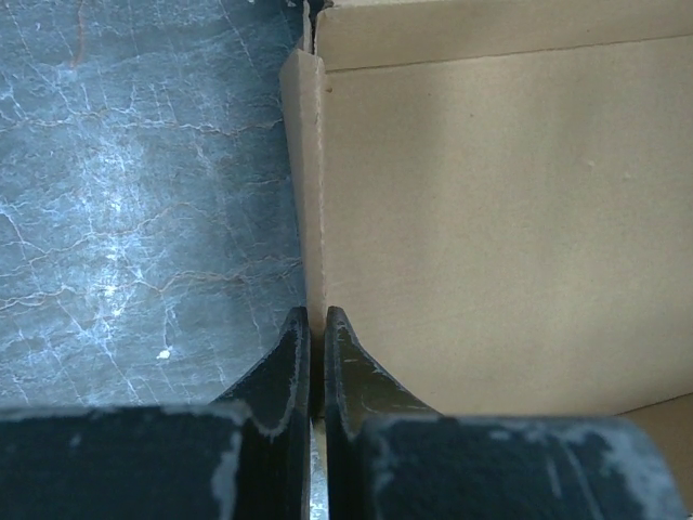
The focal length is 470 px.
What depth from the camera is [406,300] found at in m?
0.196

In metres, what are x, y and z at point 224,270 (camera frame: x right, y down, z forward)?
(-0.046, 0.004, 0.176)

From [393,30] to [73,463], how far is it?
0.516 feet

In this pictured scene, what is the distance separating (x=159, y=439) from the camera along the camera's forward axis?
0.032 meters

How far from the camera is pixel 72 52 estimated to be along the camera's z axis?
147 millimetres

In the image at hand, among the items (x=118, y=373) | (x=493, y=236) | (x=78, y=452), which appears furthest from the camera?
(x=493, y=236)

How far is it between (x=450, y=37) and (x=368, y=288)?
97 millimetres

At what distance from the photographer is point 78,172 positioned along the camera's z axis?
155 mm

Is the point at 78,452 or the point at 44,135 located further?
the point at 44,135

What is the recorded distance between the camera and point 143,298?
0.557 ft

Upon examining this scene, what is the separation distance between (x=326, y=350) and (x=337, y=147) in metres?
0.089

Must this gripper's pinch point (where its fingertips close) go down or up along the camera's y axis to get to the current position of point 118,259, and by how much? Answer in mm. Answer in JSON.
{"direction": "up", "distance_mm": 19}

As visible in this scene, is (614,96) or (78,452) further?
(614,96)

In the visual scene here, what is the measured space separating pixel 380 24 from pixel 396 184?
5.7 cm

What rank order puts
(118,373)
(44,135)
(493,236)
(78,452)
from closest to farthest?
(78,452), (44,135), (118,373), (493,236)

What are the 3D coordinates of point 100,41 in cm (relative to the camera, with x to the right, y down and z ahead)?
(-8.0, -7.1, 14.8)

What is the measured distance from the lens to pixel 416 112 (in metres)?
0.178

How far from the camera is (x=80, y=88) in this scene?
0.150 meters

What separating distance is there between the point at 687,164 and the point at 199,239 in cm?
21.8

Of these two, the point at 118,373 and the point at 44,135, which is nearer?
the point at 44,135

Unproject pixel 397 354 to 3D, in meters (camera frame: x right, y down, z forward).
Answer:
(0.022, 0.040, 0.201)

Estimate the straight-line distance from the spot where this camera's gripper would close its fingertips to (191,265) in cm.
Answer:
5.7

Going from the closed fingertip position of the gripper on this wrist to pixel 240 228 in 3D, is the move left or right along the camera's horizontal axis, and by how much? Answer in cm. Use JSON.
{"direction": "left", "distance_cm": 3.1}

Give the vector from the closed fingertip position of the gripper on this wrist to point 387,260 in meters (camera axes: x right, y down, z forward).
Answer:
(0.025, -0.019, 0.040)

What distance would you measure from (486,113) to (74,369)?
0.186 metres

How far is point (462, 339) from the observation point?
0.208m

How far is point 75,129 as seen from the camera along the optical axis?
0.152 m
